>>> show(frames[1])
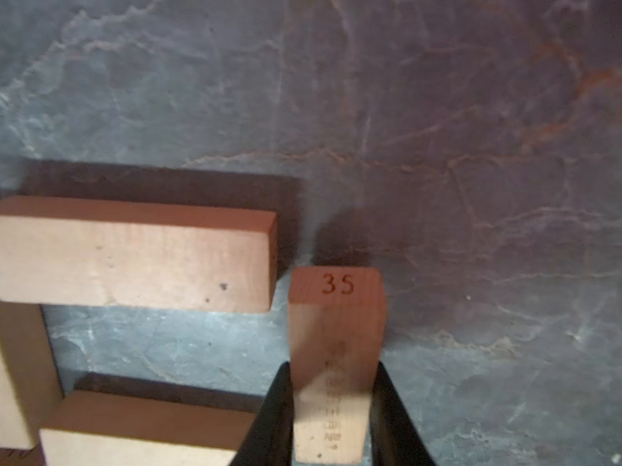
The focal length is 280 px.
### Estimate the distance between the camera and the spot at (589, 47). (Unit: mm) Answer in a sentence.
I'd estimate 64 mm.

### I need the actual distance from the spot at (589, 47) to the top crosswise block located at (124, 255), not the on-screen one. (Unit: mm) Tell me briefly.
Close to 130 mm.

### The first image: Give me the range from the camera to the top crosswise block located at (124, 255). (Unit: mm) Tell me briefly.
About 76 mm.

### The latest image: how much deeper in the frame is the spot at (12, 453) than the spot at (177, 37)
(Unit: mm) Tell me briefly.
48 mm.

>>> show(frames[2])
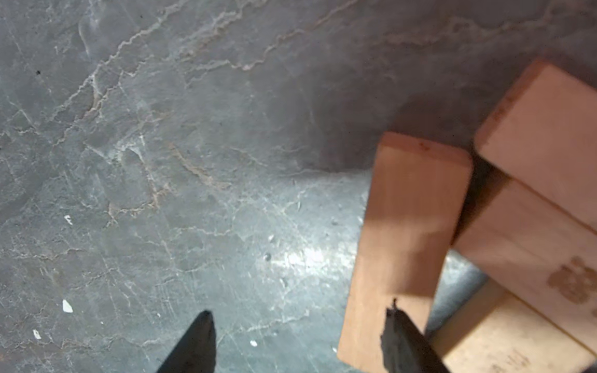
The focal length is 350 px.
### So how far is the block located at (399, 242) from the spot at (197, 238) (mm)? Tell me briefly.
Close to 90 mm.

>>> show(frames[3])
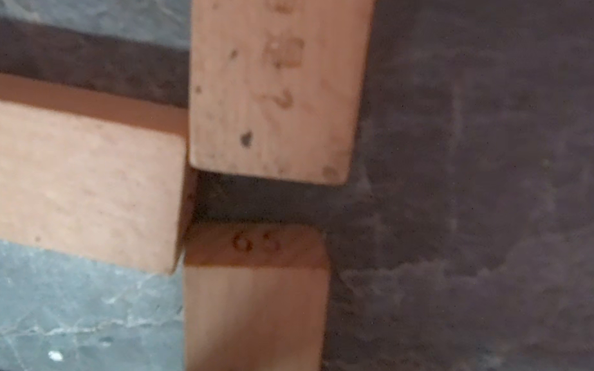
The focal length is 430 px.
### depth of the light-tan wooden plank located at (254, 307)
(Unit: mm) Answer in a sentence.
Its depth is about 76 mm.

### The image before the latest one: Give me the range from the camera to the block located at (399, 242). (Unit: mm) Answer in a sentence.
Its depth is about 107 mm.

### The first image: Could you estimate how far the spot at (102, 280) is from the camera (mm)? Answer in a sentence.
It's 80 mm away.

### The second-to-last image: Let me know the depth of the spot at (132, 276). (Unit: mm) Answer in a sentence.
That's 185 mm.

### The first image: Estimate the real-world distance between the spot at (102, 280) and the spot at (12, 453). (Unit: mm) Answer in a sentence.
I get 95 mm.

